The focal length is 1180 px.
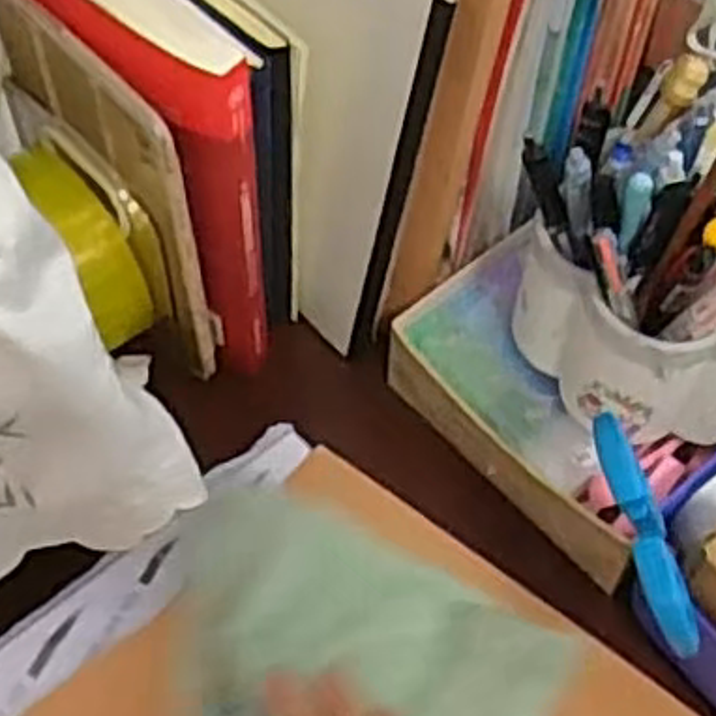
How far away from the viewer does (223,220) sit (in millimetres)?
582

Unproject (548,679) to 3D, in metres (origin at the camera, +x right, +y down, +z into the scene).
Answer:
(0.087, 0.147, 0.543)

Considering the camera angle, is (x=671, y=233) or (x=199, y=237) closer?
(x=671, y=233)

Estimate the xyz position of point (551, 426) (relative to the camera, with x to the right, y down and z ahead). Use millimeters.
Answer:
(101, 35, 613)

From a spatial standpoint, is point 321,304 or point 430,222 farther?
point 321,304

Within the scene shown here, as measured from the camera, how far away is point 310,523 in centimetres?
55.7

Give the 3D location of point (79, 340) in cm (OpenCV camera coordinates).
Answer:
(-12.5, -0.8, 53.8)

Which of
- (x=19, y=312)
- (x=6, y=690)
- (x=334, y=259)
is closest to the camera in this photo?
(x=19, y=312)

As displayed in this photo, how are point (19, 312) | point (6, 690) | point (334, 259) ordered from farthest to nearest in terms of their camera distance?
point (334, 259) > point (6, 690) > point (19, 312)

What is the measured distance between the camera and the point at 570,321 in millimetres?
577

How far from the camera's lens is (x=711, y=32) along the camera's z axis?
1.881ft

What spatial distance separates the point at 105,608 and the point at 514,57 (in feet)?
1.106

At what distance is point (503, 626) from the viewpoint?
0.558m

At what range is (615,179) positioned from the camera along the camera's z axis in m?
0.517

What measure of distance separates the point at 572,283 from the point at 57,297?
0.781 ft

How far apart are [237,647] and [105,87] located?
0.265m

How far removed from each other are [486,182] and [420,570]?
0.209 metres

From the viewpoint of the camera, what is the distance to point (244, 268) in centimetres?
61.5

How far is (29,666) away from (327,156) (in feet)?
0.979

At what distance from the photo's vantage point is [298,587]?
0.554 m

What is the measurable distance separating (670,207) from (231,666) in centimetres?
28.9

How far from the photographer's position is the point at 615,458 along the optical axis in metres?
0.464
